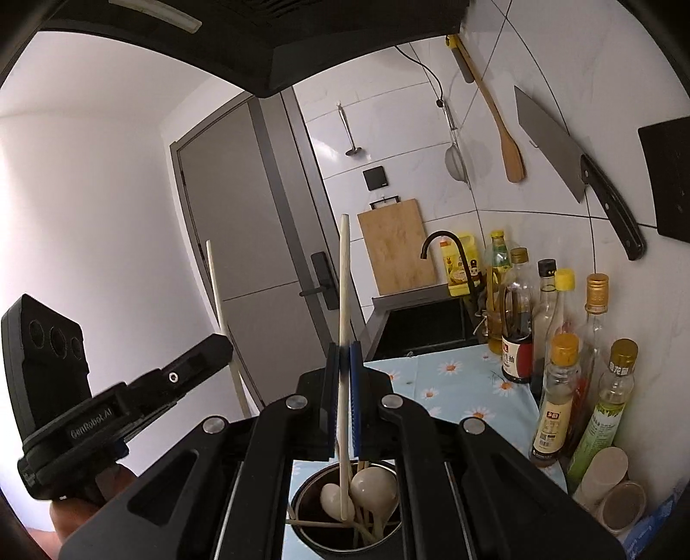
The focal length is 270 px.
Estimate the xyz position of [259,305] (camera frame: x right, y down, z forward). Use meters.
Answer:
(-0.456, 0.107, 1.419)

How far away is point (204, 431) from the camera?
61 mm

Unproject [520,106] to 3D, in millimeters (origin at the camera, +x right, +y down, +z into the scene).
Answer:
(270, -272, 260)

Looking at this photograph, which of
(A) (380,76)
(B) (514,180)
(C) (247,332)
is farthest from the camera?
(C) (247,332)

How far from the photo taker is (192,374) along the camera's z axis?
0.395 feet

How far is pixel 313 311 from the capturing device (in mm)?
1327

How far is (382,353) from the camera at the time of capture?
78.7 centimetres

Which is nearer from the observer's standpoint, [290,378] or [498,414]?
[498,414]

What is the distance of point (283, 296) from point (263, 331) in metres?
0.27

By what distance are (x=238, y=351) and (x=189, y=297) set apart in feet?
1.52

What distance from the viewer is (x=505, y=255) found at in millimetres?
492

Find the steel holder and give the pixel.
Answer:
[302,513]

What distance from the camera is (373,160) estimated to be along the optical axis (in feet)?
3.33

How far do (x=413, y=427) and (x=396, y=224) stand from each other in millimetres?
1046

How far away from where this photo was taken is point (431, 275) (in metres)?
1.06

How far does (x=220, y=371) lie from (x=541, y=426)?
1706 millimetres

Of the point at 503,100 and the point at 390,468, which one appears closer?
the point at 390,468

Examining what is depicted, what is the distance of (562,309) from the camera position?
262 mm
